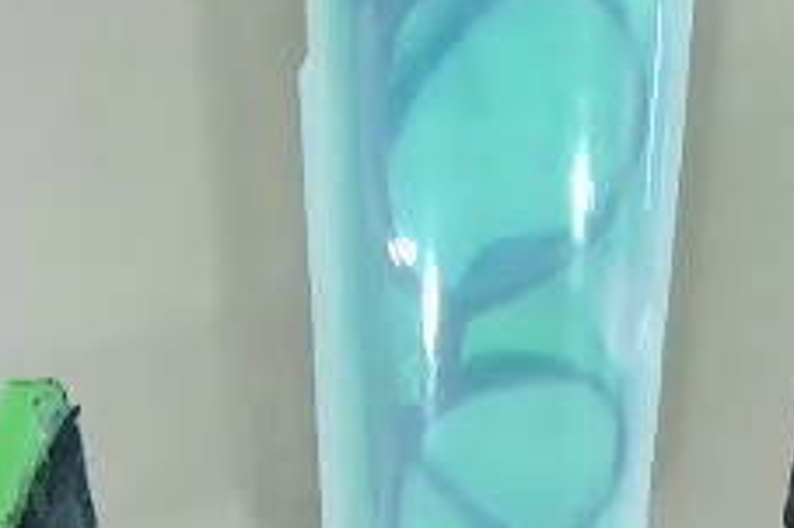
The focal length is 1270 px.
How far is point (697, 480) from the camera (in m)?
0.26
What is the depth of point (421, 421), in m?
0.22
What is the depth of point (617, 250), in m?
0.21
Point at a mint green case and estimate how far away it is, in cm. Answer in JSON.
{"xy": [501, 8], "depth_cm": 19.7}
